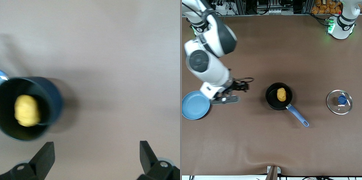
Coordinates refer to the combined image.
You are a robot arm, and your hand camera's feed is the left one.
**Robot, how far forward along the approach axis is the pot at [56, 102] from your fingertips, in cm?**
22.6 cm

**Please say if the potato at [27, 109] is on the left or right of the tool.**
left

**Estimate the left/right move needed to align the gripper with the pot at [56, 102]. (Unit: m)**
left by 0.122 m

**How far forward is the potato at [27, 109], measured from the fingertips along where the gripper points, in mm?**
239 mm

